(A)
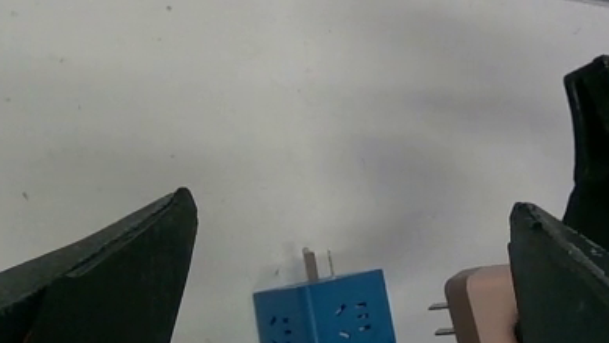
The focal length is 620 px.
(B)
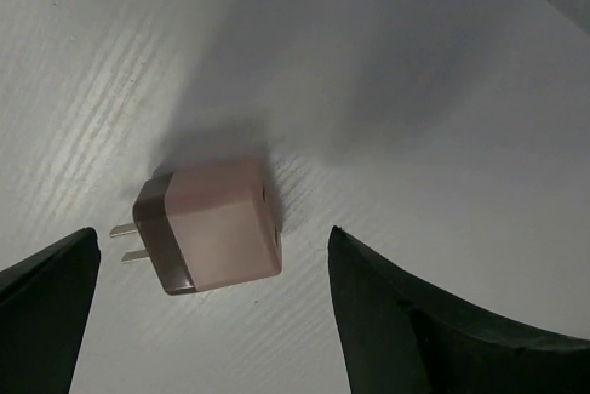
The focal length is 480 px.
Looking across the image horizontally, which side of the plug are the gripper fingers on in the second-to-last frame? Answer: left
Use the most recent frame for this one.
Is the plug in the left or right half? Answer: left
